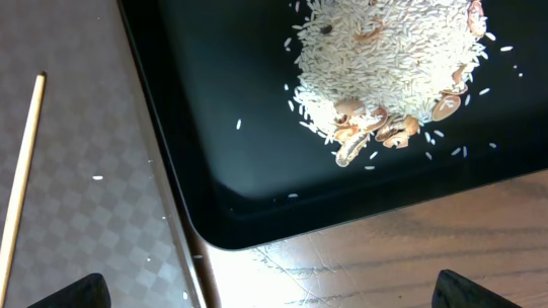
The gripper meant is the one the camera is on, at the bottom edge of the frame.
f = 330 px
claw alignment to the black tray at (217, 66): 3.2 centimetres left, 5.0 centimetres up
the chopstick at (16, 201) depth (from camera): 24.0 centimetres
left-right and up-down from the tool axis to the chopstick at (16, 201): 18.3 centimetres left, 4.2 centimetres down
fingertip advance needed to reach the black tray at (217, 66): 15.9 centimetres
